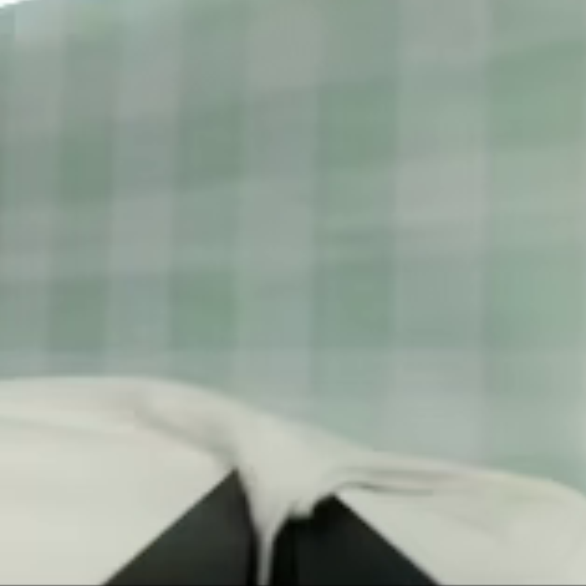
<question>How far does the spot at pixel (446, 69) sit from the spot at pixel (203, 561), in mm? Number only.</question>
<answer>302</answer>
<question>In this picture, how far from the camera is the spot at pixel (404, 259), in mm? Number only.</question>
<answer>385</answer>
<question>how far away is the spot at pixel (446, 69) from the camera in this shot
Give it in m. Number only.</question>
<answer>0.389</answer>
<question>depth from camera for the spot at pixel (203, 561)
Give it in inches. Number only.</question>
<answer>5.3</answer>
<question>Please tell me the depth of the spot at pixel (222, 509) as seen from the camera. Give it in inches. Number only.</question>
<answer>6.3</answer>
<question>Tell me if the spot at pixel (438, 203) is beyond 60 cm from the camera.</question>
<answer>no</answer>
